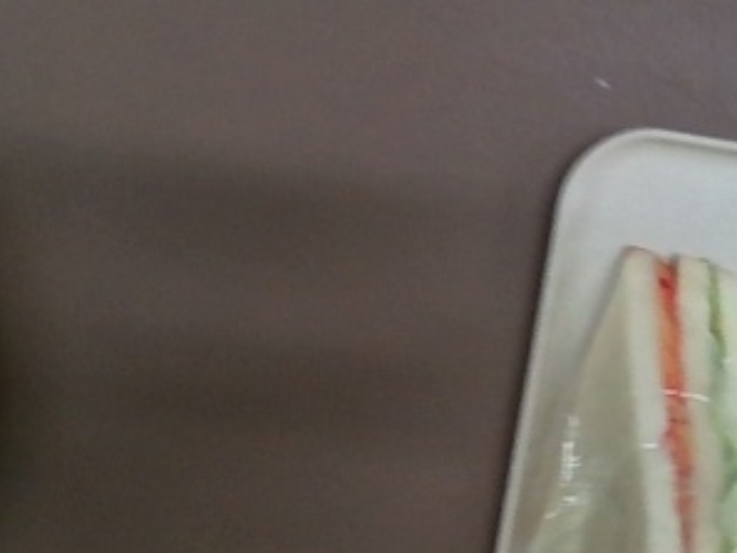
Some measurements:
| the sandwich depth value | 362 mm |
